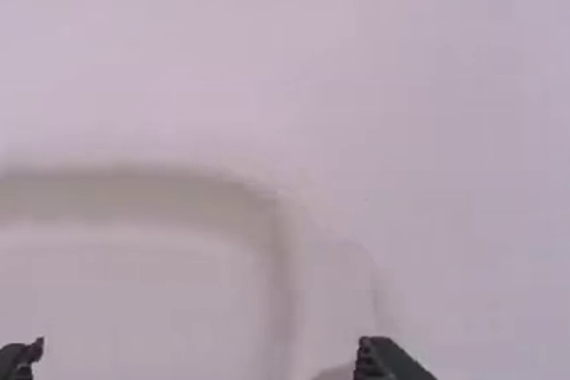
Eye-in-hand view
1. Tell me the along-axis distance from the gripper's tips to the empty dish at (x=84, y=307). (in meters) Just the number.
0.169
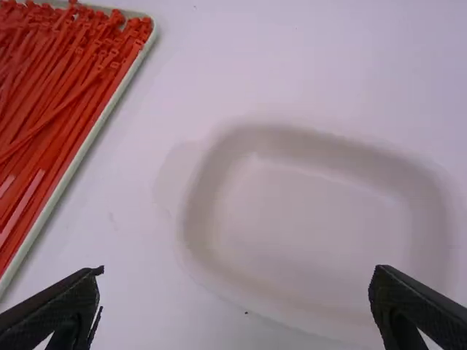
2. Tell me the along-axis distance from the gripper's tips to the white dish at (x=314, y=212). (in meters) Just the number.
0.133
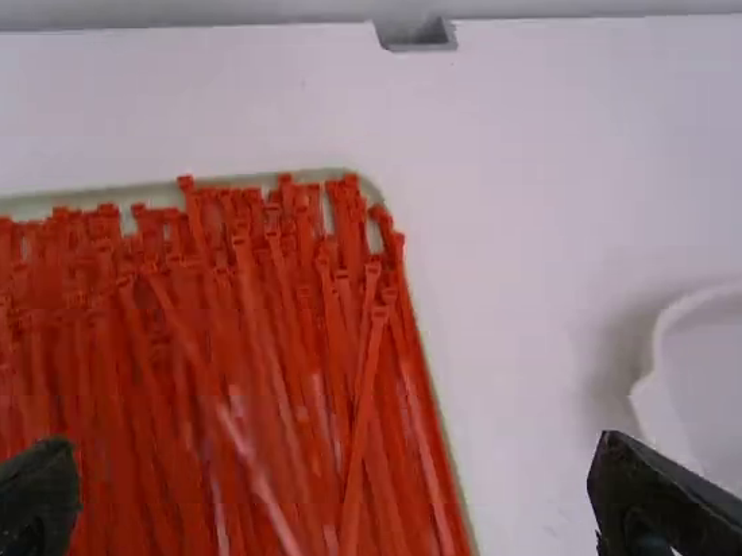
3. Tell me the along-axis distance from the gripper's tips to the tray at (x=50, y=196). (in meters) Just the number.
0.223
